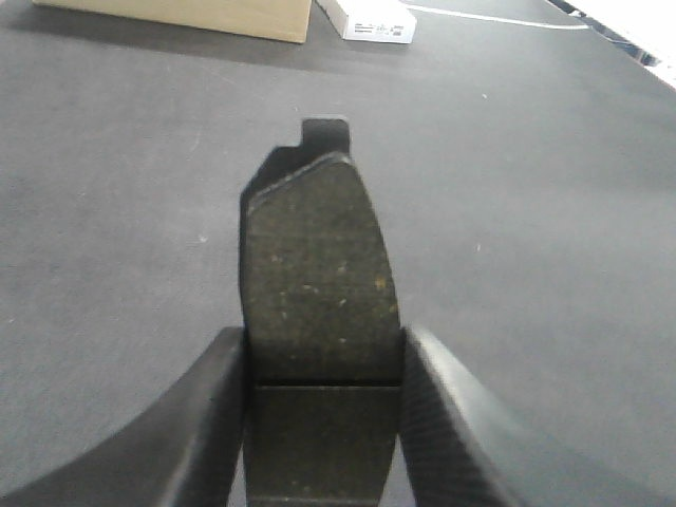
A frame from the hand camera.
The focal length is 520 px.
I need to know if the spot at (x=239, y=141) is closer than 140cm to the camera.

Yep

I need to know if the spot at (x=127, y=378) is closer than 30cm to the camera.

Nope

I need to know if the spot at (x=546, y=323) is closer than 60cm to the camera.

Yep

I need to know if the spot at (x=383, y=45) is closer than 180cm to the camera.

Yep

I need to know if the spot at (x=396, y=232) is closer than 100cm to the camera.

Yep

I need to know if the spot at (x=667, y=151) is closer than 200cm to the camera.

Yep

